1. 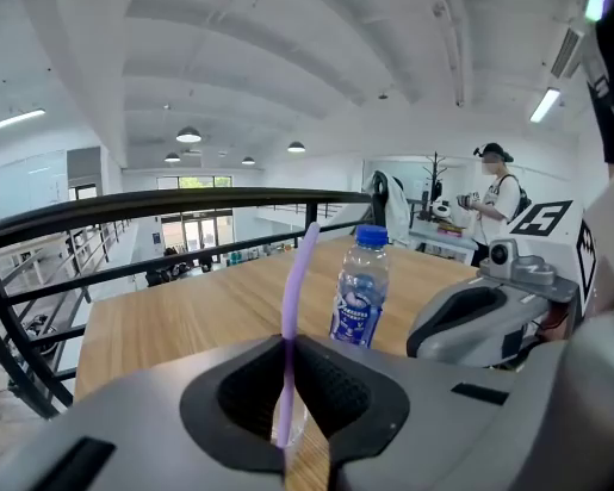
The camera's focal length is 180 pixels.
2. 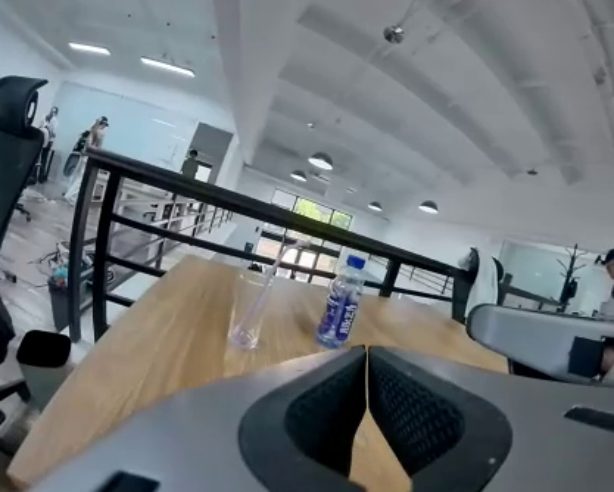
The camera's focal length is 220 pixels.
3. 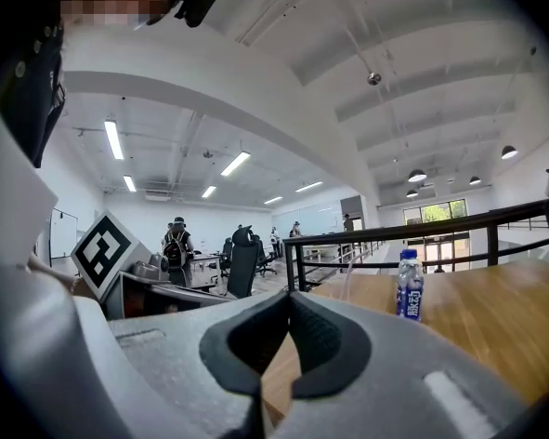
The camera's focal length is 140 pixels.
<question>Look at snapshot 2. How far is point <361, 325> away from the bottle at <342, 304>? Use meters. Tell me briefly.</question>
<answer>approx 0.25 metres</answer>
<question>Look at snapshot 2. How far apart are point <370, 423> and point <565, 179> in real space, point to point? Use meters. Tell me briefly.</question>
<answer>About 6.39 metres.</answer>
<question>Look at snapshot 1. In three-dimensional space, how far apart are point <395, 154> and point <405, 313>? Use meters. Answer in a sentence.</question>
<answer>That's roughly 6.34 metres.</answer>
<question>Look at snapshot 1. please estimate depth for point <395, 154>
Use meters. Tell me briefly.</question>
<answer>Close to 5.28 metres.</answer>
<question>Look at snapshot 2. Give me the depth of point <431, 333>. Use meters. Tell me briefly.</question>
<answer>Around 0.71 metres.</answer>
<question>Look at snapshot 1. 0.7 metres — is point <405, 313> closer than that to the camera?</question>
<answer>yes</answer>
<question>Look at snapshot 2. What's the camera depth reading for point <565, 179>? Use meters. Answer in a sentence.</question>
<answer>It's roughly 2.75 metres from the lens.</answer>
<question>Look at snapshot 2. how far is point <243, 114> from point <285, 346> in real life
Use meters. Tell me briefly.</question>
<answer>Straight line: 4.07 metres.</answer>
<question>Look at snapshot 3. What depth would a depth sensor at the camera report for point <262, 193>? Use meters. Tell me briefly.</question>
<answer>7.10 metres from the camera.</answer>
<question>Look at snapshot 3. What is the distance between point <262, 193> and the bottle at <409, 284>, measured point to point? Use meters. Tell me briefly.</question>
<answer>Around 7.07 metres, point to point.</answer>
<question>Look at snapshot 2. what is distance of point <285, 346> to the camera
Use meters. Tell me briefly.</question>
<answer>Roughly 0.46 metres from the viewpoint.</answer>
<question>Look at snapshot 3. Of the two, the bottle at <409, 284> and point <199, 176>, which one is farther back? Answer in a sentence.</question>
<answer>It would be point <199, 176>.</answer>
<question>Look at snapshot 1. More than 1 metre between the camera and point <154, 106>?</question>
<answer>yes</answer>
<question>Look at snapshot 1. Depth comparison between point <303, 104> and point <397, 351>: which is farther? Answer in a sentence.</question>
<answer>Point <303, 104> is the farther one.</answer>
